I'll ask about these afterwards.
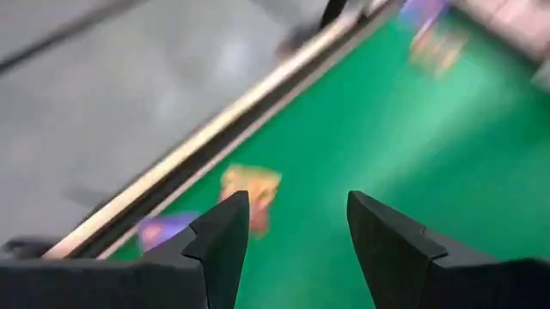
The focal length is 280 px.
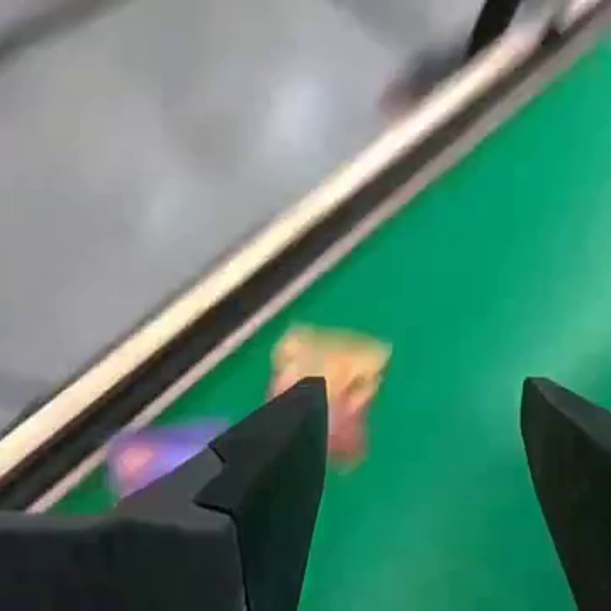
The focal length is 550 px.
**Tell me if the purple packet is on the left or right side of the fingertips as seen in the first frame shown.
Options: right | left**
left

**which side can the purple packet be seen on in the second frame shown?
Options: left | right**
left

